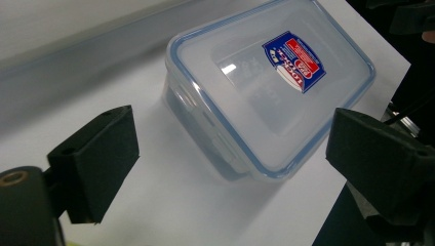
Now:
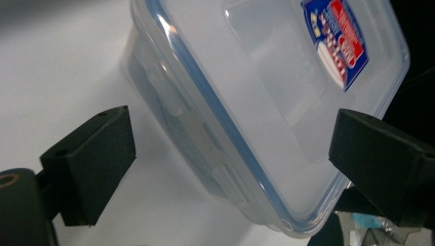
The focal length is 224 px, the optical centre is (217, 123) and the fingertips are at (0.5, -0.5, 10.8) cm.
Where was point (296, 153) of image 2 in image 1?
[266, 130]
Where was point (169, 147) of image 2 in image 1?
[194, 146]
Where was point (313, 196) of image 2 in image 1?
[283, 157]
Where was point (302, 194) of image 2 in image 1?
[273, 155]
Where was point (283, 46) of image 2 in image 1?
[250, 70]
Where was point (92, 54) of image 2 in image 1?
[145, 93]
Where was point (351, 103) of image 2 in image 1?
[311, 100]
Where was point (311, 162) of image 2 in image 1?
[279, 135]
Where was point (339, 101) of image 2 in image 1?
[299, 99]
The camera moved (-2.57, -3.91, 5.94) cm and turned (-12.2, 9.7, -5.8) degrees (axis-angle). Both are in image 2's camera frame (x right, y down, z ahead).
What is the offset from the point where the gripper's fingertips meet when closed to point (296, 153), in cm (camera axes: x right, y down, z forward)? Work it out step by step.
Same point in image 1: (266, 130)
Lens distortion: small
With the camera's turn undone = (266, 130) rotated by (12.2, -9.7, 5.8) degrees = (229, 85)
Disparity in y = 85 − 153 = -68 px
Pixels from centre = 85 − 123 = -38 px
Depth = (focal length × move down − pixels from centre × move ahead) ÷ disparity = (224 × (-3.91) − (-38) × 5.94) ÷ (-68) = (-875.84 − (-225.72)) ÷ (-68) = -650.12 ÷ (-68) = 9.6 cm
Right of the camera = (x − centre x) × depth ÷ focal length = (296 − 217) × 9.6 ÷ 224 = 3.4 cm
Down from the camera = (y − centre y) × depth ÷ focal length = (153 − 123) × 9.6 ÷ 224 = 1.3 cm
Offset = (right, down, depth) − fingertips = (3.4, 1.3, 9.6) − (0.5, -0.5, 10.8) = (2.9, 1.8, -1.2) cm
Between the fingers? maybe
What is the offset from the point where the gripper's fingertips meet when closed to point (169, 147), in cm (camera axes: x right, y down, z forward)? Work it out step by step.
Same point in image 1: (194, 146)
Lens distortion: small
With the camera's turn undone = (194, 146) rotated by (12.2, -9.7, 5.8) degrees = (155, 94)
Disparity in y = 94 − 147 = -53 px
Pixels from centre = 94 − 123 = -29 px
Depth = (focal length × move down − pixels from centre × move ahead) ÷ disparity = (224 × (-3.91) − (-29) × 5.94) ÷ (-53) = (-875.84 − (-172.26)) ÷ (-53) = -703.58 ÷ (-53) = 13.3 cm
Right of the camera = (x − centre x) × depth ÷ focal length = (169 − 217) × 13.3 ÷ 224 = -2.9 cm
Down from the camera = (y − centre y) × depth ÷ focal length = (147 − 123) × 13.3 ÷ 224 = 1.4 cm
Offset = (right, down, depth) − fingertips = (-2.9, 1.4, 13.3) − (0.5, -0.5, 10.8) = (-3.4, 1.9, 2.5) cm
Between the fingers? no
